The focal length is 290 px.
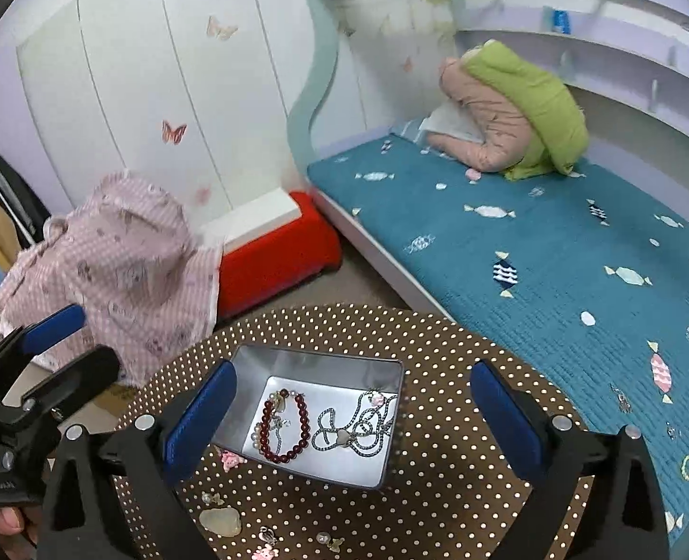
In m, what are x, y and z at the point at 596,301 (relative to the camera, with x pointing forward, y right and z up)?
(0.522, 0.618, -0.054)

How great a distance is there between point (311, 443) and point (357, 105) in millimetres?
1507

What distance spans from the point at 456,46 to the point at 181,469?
2024mm

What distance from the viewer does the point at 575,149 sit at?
79.6 cm

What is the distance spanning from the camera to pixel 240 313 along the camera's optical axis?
135.8 cm

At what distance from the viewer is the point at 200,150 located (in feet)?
3.73

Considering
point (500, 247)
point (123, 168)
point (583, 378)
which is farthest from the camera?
point (123, 168)

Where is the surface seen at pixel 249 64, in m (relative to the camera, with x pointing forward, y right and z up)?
(0.992, -0.428, 0.952)

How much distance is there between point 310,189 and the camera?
4.573 ft

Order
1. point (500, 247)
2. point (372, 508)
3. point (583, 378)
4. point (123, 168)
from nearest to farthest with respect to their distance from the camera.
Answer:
1. point (372, 508)
2. point (583, 378)
3. point (500, 247)
4. point (123, 168)

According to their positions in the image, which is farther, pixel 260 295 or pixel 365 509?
pixel 260 295

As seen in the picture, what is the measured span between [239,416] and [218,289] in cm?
104.4

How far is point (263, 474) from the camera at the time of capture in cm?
21.6

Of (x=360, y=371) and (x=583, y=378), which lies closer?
(x=360, y=371)

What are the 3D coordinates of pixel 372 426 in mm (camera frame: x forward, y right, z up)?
(229, 24, -126)

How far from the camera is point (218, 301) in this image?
3.958 ft

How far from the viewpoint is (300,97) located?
1174mm

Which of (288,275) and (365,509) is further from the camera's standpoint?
(288,275)

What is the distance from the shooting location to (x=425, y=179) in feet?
3.53

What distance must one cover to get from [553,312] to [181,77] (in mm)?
1560

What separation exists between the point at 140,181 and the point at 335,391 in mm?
1118

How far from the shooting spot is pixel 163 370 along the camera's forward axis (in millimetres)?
324

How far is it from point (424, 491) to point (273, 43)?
1508mm
